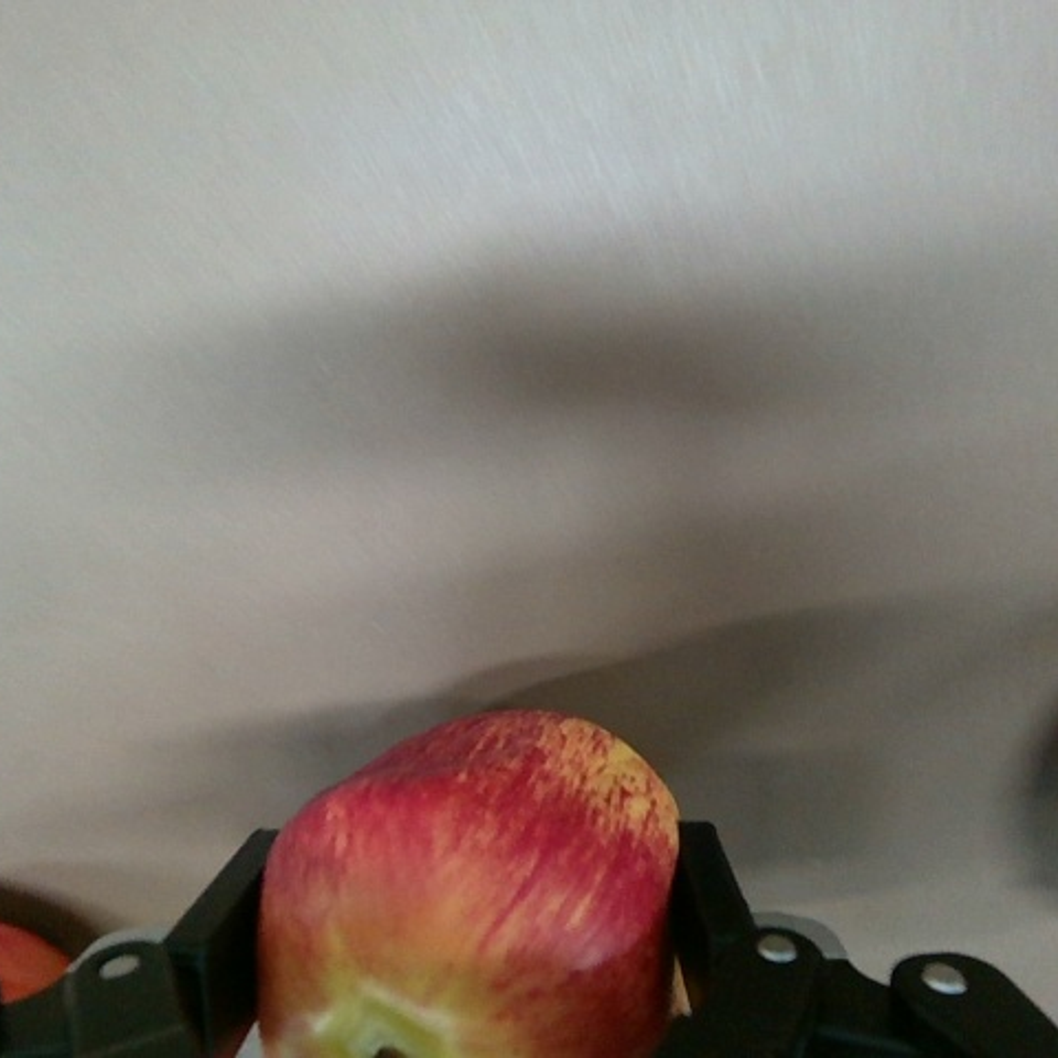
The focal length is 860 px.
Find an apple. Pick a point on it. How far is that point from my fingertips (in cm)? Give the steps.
Where the fingertips would meet: at (484, 861), depth ~ 16.4 cm
Apple: at (466, 902), depth ~ 11.3 cm
Forward = object depth - fingertip depth = 11.3 - 16.4 = -5.1 cm
Right of the fingertips ~ 0.1 cm
Down from the fingertips ~ -1.4 cm
Straight-line distance = sqrt(forward**2 + right**2 + down**2) = sqrt((-5.1)**2 + 0.1**2 + (-1.4)**2) = 5.3 cm
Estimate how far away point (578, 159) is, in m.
0.14
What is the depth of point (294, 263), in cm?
14.4
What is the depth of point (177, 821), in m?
0.19
